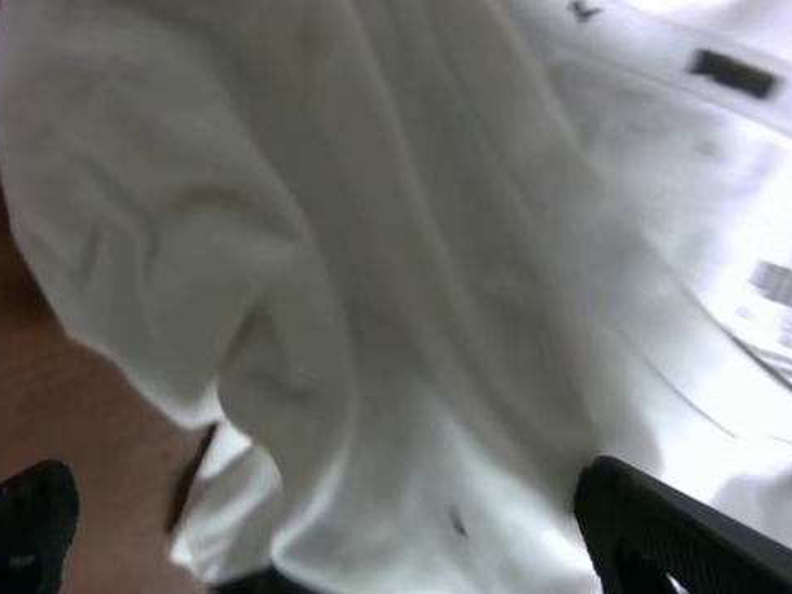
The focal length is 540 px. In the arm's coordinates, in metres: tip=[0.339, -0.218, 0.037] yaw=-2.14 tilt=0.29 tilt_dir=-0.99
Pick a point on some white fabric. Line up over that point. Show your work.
White fabric: pixel (378, 207)
Spot straight below the gripper: (306, 400)
Gap right in the image ≈ 0.016 m
Gap up in the image ≈ 0.049 m
Image right, in the arm's axes = (cos(yaw), sin(yaw)) = (cos(-2.14), sin(-2.14)) = (-0.539, -0.842)
Image up, in the arm's axes = (-sin(yaw), cos(yaw)) = (0.842, -0.539)
Move = gap right · image right + gap up · image up = 0.016 · (-0.539, -0.842) + 0.049 · (0.842, -0.539) = (0.033, -0.040) m
New position = tip + move = (0.339, -0.218) + (0.033, -0.040) = (0.372, -0.258) m
Distance to move = √(0.033² + (-0.040)²) = 0.052 m
Lined up to begin with (within 0.02 m)? 0.052 ≥ 0.02, so no
